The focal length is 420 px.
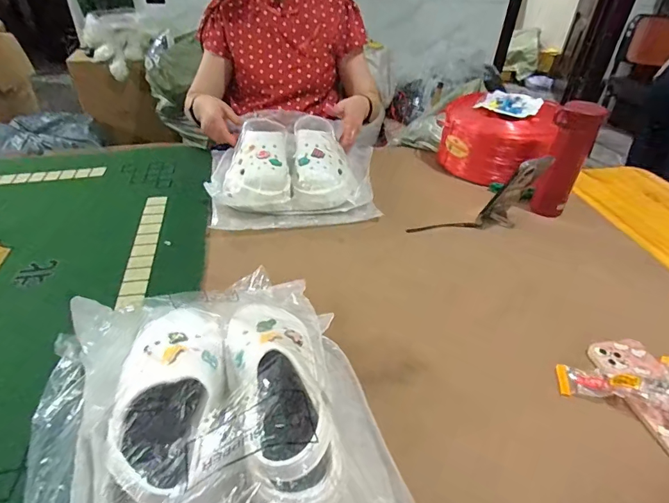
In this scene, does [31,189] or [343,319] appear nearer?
[343,319]

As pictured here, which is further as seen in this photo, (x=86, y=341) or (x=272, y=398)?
(x=86, y=341)

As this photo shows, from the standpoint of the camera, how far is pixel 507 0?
220.7cm

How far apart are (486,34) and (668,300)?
6.894 ft

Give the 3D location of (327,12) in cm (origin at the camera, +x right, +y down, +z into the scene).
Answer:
(-1.9, -61.4, 108.0)

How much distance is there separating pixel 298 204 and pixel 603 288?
0.53 meters

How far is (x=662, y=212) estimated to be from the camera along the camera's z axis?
0.89m

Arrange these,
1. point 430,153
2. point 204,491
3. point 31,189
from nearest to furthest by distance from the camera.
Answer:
1. point 204,491
2. point 31,189
3. point 430,153

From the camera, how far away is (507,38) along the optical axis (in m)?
2.40

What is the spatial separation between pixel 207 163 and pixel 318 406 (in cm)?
68.7

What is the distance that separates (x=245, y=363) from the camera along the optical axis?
1.414 ft

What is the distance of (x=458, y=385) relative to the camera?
547 millimetres

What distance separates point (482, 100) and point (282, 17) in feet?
1.76

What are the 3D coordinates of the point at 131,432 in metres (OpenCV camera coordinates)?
(-0.184, 0.164, 0.380)

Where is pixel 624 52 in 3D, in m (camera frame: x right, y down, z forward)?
(1.568, -1.072, 2.268)

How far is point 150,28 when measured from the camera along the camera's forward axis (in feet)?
6.87

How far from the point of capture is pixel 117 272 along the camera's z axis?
69.3 centimetres

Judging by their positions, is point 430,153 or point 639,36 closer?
point 430,153

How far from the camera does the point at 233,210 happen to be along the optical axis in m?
0.79

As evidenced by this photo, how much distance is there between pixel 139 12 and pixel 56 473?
227.4 centimetres

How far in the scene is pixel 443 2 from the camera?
2161 mm

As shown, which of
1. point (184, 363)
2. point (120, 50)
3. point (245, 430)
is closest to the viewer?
point (245, 430)

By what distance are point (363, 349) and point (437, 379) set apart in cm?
10.4
